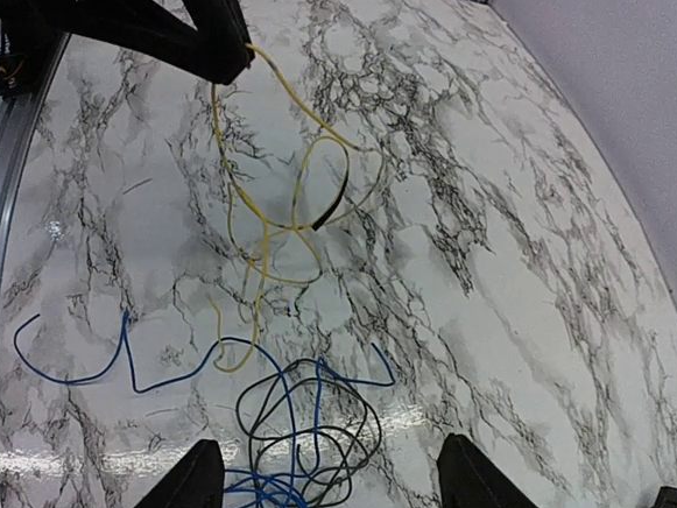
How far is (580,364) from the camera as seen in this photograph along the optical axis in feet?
1.04

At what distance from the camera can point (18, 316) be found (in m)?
0.23

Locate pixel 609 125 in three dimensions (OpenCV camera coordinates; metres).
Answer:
(0.403, -0.191, 0.483)

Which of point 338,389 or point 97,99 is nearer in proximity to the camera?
point 338,389

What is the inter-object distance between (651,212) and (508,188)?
0.26 meters

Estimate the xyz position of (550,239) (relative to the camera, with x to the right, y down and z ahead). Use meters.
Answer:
(0.220, -0.015, 0.379)

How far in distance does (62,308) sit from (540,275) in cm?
41.2

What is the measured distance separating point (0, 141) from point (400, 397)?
0.45 meters

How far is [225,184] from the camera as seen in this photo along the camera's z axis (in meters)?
0.33

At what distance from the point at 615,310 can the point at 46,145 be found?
603 mm

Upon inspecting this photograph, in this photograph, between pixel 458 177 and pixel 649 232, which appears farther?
pixel 649 232

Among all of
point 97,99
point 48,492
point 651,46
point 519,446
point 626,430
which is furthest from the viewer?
point 651,46

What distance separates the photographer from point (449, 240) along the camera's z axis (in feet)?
1.14

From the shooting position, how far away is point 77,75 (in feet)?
1.17

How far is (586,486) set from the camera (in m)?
0.26

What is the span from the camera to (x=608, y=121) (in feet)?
1.59

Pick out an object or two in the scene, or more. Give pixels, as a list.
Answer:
- black cable (244,406)

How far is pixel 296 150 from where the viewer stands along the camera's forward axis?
0.36 m
